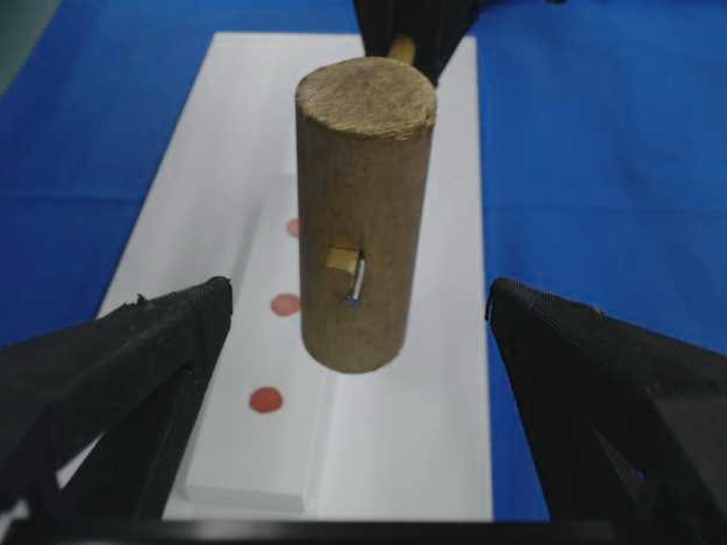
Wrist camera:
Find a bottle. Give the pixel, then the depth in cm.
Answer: There isn't a bottle in this view.
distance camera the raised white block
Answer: 38.7 centimeters.
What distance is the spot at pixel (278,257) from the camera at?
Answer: 44.6 centimeters.
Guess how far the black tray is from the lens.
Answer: There isn't a black tray in this view.
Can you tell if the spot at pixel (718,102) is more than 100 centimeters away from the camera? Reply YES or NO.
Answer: NO.
